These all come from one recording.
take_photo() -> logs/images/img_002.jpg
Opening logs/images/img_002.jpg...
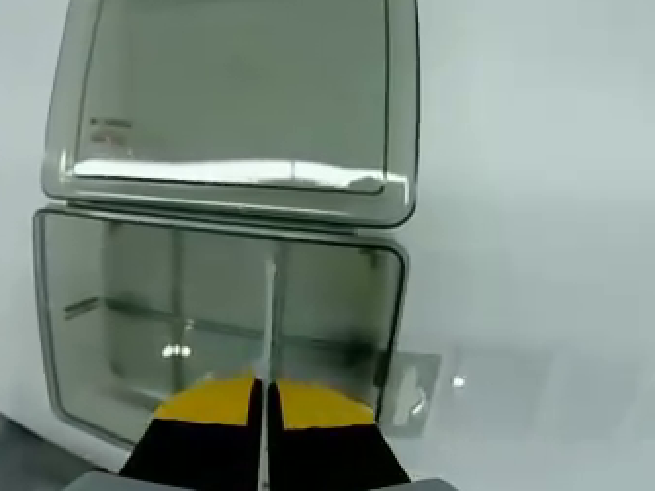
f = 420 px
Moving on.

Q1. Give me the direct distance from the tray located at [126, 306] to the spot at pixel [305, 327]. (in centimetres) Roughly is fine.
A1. ~10 cm

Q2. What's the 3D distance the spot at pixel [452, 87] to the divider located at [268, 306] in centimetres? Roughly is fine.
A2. ~13 cm

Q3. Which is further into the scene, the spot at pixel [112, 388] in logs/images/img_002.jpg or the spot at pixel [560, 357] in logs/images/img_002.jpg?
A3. the spot at pixel [112, 388] in logs/images/img_002.jpg

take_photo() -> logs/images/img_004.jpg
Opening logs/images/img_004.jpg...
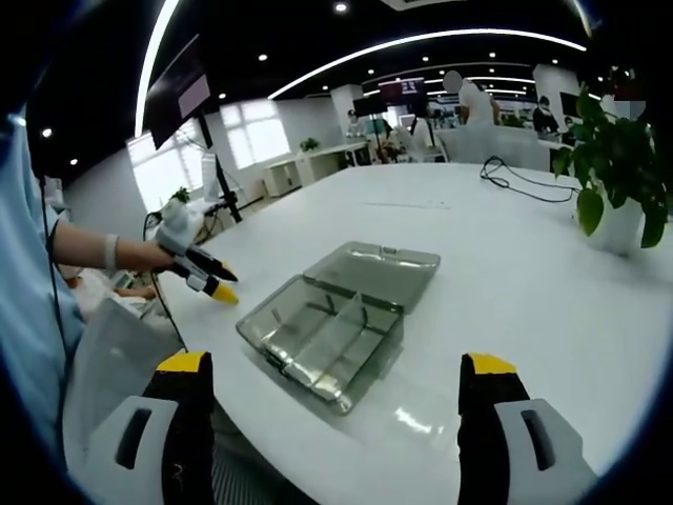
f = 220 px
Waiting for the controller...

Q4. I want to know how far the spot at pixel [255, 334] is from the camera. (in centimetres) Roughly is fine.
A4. ~26 cm

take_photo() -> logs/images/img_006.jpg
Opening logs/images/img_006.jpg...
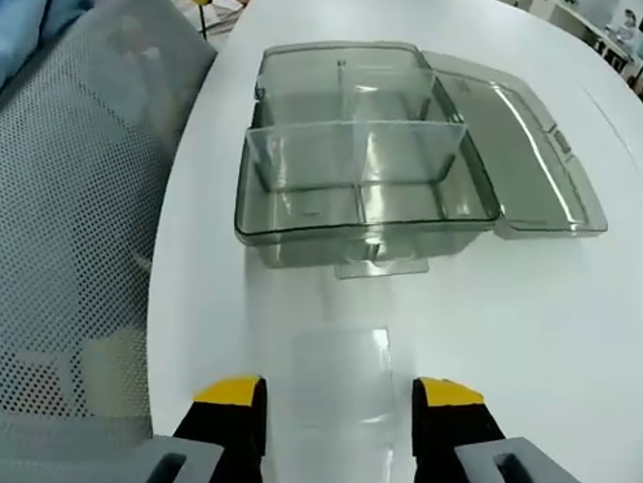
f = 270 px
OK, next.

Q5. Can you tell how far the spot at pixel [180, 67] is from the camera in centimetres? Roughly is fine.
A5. ~23 cm

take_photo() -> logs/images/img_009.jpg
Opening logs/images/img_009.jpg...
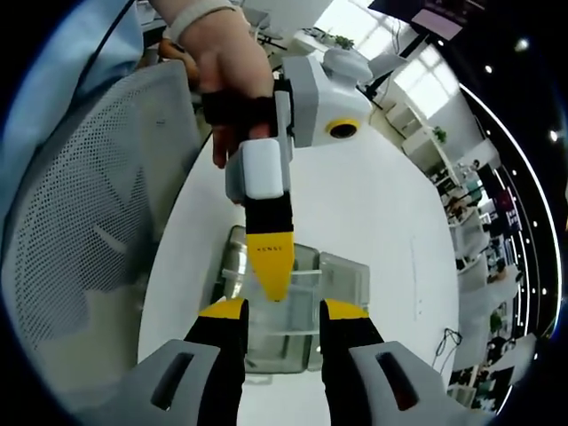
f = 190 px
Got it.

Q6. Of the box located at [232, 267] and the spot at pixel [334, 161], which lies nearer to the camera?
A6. the box located at [232, 267]

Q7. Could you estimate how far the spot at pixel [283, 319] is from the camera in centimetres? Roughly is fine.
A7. ~22 cm

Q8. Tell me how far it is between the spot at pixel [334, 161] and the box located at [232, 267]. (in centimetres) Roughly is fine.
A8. ~34 cm

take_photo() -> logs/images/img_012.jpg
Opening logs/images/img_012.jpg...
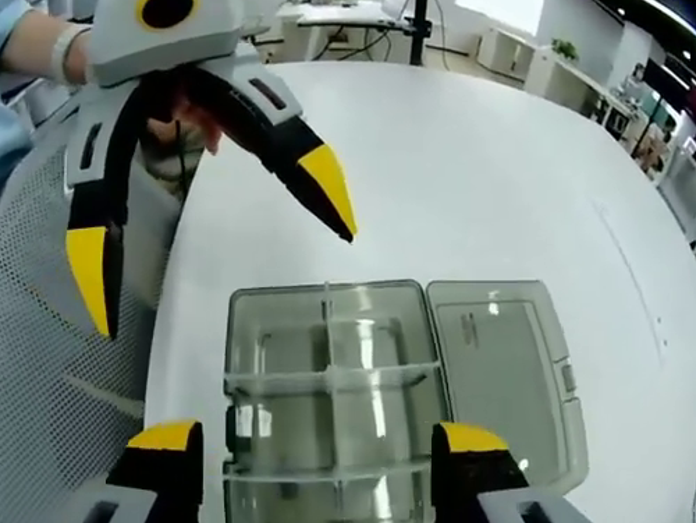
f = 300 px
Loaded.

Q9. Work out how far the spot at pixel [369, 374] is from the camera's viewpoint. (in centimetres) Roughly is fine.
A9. ~14 cm

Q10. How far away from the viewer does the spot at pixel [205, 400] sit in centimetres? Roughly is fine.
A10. ~16 cm

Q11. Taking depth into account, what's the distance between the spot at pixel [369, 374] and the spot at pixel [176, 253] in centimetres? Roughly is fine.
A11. ~20 cm

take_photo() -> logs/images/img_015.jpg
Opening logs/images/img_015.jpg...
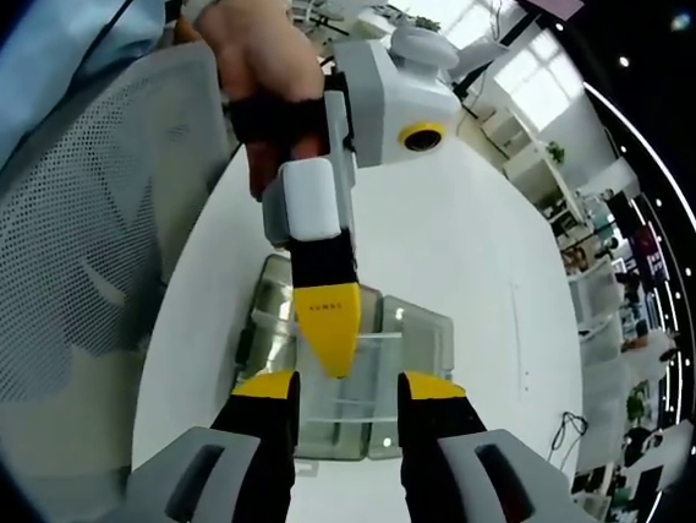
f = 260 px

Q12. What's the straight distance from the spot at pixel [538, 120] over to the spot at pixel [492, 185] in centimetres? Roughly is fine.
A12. ~459 cm

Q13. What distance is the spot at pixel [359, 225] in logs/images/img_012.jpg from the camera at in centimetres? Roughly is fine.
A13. ~26 cm

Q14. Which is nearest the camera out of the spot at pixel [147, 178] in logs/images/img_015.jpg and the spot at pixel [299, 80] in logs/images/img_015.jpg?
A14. the spot at pixel [299, 80] in logs/images/img_015.jpg

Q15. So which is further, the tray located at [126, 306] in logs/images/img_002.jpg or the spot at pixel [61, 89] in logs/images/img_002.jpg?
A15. the tray located at [126, 306] in logs/images/img_002.jpg

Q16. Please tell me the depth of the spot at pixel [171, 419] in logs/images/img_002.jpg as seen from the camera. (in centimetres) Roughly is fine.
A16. ~8 cm

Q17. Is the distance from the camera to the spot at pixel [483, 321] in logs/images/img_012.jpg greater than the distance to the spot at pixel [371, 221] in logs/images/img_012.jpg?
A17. nope

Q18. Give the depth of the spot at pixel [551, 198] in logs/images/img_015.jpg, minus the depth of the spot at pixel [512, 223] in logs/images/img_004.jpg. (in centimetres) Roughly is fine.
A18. 256 cm

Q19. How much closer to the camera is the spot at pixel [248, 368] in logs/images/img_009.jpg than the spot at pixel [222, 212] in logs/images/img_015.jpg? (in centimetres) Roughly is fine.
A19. 10 cm

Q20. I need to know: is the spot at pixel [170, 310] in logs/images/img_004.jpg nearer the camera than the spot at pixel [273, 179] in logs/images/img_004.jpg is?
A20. yep

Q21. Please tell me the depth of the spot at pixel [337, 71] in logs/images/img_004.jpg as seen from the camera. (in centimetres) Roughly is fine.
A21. ~387 cm

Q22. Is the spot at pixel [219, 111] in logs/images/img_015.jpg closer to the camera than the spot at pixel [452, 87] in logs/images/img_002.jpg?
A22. nope

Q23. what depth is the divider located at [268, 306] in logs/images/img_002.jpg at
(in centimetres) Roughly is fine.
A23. ~19 cm

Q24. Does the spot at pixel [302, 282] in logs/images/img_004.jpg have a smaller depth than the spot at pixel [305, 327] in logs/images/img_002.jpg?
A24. nope

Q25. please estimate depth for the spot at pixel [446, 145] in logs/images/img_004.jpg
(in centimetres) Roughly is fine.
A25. ~147 cm

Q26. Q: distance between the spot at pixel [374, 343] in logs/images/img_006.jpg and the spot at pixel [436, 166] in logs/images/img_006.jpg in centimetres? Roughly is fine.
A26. ~11 cm

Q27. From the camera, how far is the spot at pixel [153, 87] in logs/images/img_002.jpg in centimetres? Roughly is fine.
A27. ~16 cm

